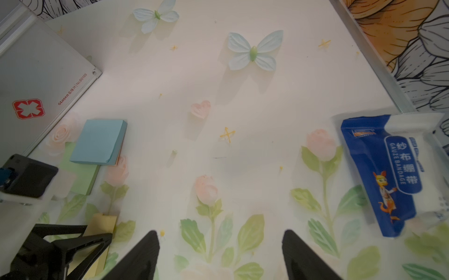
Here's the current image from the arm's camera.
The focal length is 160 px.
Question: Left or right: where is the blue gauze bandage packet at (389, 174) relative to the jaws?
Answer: right

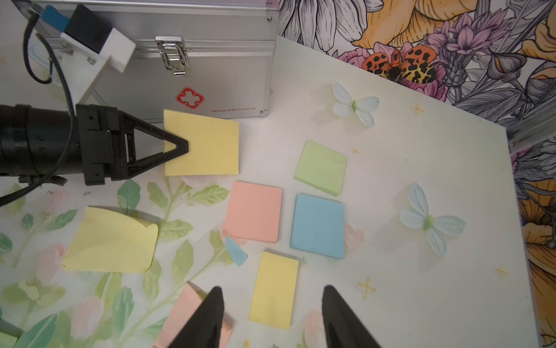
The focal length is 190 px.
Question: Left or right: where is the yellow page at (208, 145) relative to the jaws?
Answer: left

